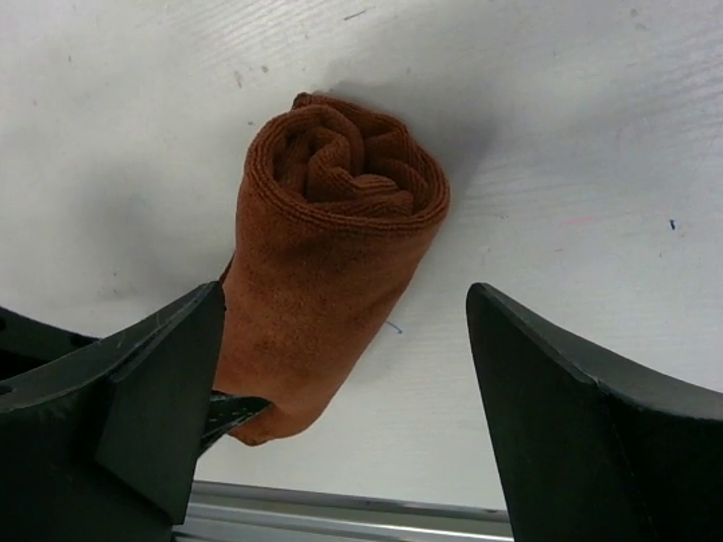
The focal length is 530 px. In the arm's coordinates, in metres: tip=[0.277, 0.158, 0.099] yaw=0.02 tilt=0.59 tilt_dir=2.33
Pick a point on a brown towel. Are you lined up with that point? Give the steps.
Brown towel: pixel (343, 201)
Going straight down, the gripper lands at: (380, 254)
Gap right in the image ≈ -0.015 m
Gap up in the image ≈ 0.014 m
Image right, in the arm's axes = (cos(yaw), sin(yaw)) = (cos(0.02), sin(0.02)) = (1.000, 0.020)
Image up, in the arm's axes = (-sin(yaw), cos(yaw)) = (-0.020, 1.000)
Move = gap right * image right + gap up * image up = -0.015 * (1.000, 0.020) + 0.014 * (-0.020, 1.000) = (-0.015, 0.014) m
Goal = tip + move = (0.277, 0.158) + (-0.015, 0.014) = (0.262, 0.172) m
Distance to move = sqrt((-0.015)^2 + 0.014^2) = 0.021 m
Lined up (within 0.02 m)? 0.021 >= 0.02, so no
